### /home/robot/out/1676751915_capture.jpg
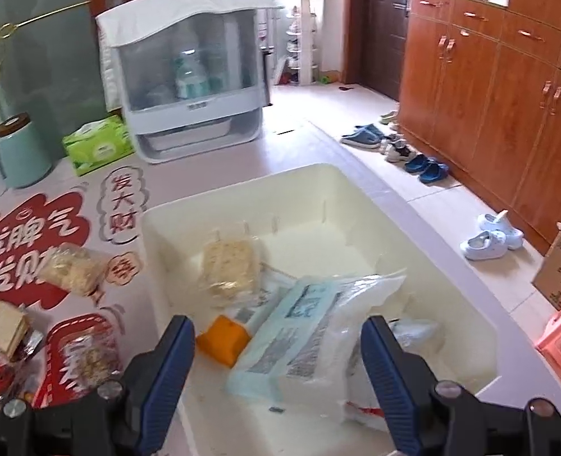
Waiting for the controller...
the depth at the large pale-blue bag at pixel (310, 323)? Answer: 27.3 centimetres
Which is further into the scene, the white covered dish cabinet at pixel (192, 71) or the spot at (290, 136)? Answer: the spot at (290, 136)
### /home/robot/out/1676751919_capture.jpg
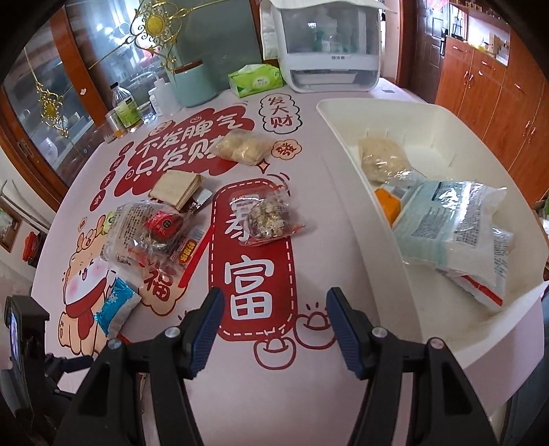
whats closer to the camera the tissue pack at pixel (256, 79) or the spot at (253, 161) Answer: the spot at (253, 161)
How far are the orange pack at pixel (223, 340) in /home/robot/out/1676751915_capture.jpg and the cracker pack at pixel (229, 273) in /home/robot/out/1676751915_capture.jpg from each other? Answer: 6.6 centimetres
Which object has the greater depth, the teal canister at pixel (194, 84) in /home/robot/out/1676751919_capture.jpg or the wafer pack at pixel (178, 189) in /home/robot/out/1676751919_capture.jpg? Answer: the teal canister
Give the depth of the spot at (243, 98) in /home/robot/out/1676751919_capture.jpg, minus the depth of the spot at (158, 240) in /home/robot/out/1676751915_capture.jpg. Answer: 9.3 centimetres
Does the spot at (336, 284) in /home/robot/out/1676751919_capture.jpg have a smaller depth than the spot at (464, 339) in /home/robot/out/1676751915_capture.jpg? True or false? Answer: true
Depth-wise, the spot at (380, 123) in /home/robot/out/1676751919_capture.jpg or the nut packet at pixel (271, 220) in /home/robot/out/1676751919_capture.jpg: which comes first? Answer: the nut packet at pixel (271, 220) in /home/robot/out/1676751919_capture.jpg
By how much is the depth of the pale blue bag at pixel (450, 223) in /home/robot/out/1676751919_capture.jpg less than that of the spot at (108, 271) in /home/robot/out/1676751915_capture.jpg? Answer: 24.0 centimetres
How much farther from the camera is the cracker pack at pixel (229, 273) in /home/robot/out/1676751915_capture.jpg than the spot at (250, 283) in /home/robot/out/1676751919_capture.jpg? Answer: 12.4 centimetres
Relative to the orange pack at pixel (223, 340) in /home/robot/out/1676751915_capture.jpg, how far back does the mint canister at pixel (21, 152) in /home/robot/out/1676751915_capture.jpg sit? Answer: 21.1 centimetres
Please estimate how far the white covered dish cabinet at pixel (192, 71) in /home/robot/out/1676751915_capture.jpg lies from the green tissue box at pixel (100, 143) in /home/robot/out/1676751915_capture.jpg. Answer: 21.9 centimetres
